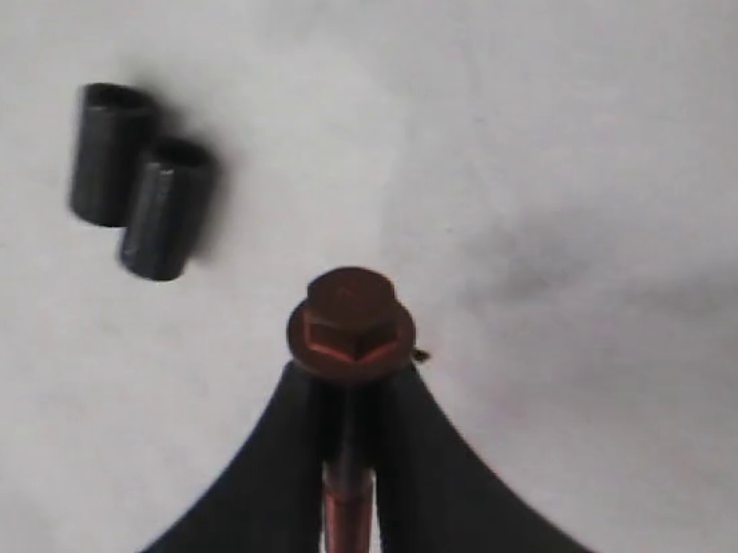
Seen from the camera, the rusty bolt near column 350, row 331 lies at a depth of 0.086 m.
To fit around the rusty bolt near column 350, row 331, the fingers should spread 0.016 m.
